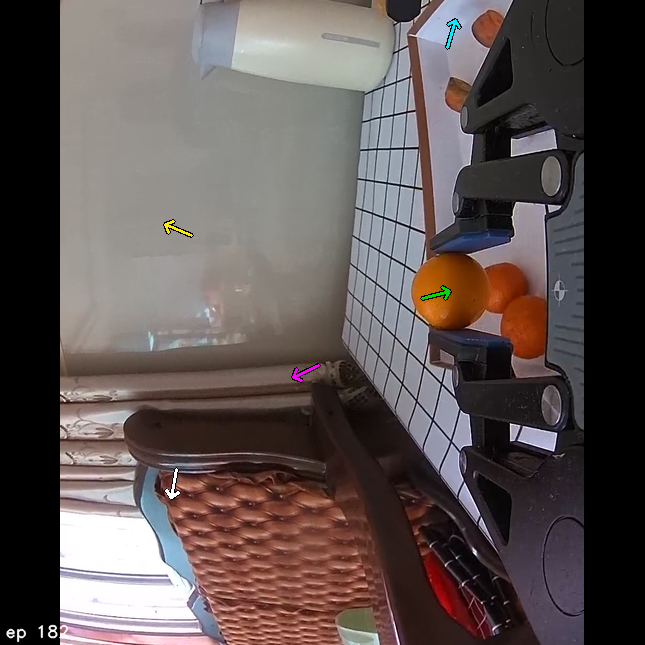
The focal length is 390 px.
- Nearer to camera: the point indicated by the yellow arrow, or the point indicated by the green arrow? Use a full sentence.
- In the comparison between the point indicated by the yellow arrow and the point indicated by the green arrow, the closer to the camera is the point indicated by the green arrow.
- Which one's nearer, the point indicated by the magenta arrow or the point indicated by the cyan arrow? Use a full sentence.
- Depth-wise, of the point indicated by the magenta arrow and the point indicated by the cyan arrow, the nearer is the point indicated by the cyan arrow.
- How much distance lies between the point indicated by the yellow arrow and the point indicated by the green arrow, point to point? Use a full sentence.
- The real-world distance between the point indicated by the yellow arrow and the point indicated by the green arrow is approximately 57.5cm.
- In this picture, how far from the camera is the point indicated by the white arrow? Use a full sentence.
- The scene depth at the point indicated by the white arrow is 60.9cm.
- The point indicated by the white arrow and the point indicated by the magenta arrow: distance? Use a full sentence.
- The point indicated by the white arrow and the point indicated by the magenta arrow are 31.9cm apart.
